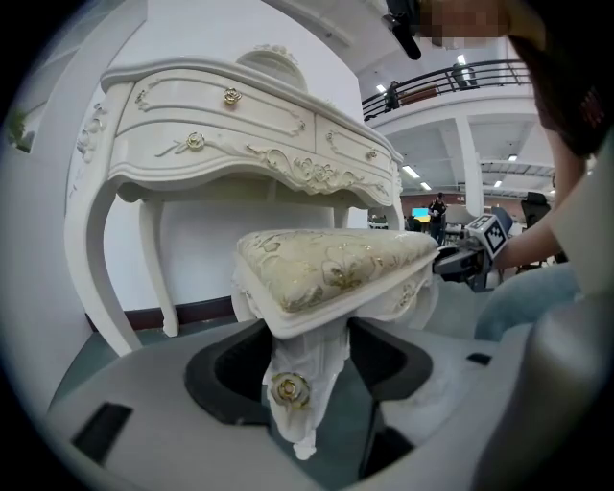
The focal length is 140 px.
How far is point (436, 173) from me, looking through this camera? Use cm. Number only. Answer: 372.8
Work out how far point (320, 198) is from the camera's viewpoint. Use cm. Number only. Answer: 73.7
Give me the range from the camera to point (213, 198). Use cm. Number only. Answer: 44.4
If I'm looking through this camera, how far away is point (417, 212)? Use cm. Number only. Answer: 486.5
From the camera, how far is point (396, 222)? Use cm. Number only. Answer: 56.3
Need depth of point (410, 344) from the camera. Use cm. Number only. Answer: 5.8
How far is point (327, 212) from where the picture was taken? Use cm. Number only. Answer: 87.7
